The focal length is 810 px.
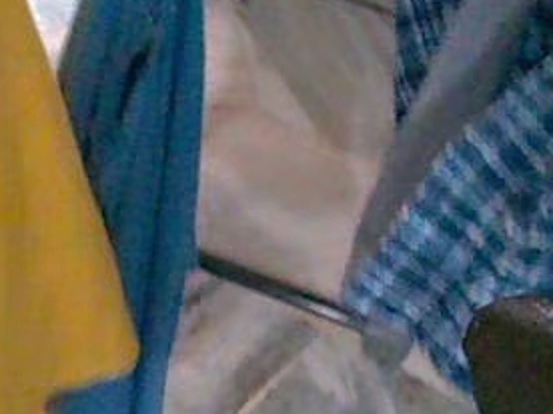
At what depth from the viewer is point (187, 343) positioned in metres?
0.845

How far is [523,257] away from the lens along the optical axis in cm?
26.3

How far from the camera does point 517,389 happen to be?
9.5cm

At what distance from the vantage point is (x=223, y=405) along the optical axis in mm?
811
